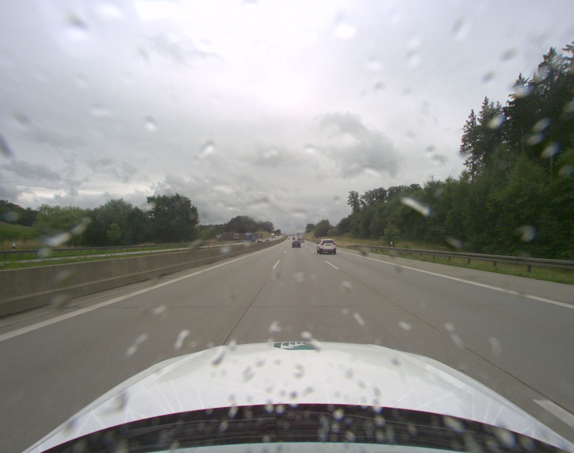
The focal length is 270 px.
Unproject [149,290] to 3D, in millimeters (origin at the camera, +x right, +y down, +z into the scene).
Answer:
(-4269, 1994, 8441)

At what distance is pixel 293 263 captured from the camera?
1825 centimetres

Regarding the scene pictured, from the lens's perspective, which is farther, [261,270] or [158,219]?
[158,219]

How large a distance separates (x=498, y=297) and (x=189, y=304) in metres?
7.87

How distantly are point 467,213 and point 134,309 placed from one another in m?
49.2

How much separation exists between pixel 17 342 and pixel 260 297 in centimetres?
462

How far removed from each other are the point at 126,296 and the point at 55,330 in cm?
284

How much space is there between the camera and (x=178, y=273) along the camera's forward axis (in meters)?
13.0

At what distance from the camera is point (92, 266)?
27.5 ft

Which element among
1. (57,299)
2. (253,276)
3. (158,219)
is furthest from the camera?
(158,219)

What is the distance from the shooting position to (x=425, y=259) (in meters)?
18.7

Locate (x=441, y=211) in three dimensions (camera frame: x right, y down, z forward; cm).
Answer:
(2828, -261, 4942)

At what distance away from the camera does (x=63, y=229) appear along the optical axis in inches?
2173

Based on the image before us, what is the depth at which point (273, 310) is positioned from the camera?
5.88 meters

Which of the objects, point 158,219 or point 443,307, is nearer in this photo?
point 443,307

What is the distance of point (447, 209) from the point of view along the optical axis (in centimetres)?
4875

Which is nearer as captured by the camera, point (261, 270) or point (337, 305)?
point (337, 305)

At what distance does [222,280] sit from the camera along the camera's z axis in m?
10.4

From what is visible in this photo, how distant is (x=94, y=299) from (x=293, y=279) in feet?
20.6

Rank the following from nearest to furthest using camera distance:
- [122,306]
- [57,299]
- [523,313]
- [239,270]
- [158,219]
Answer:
1. [523,313]
2. [122,306]
3. [57,299]
4. [239,270]
5. [158,219]

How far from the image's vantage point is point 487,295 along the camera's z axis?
7126 millimetres

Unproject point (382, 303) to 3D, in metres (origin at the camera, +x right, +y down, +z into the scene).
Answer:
(2.28, 1.82, 6.37)

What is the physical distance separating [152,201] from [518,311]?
261 ft
